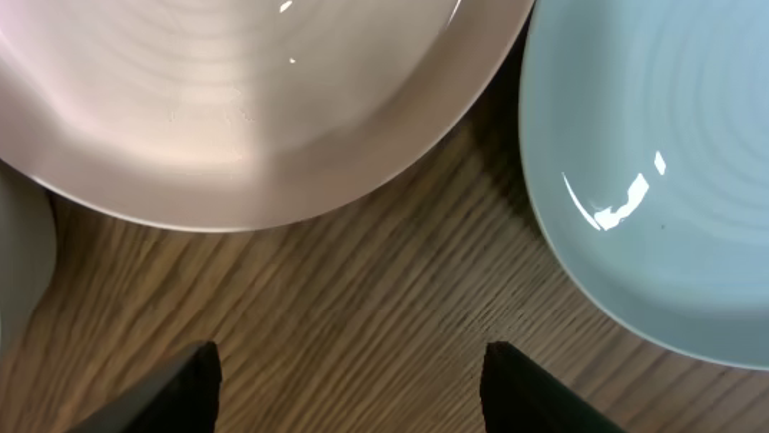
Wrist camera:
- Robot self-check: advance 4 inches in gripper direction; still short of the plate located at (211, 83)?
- nope
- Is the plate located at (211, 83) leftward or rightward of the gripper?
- left
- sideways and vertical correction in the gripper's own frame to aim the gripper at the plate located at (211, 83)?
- 1.6 inches to the left and 1.7 inches up
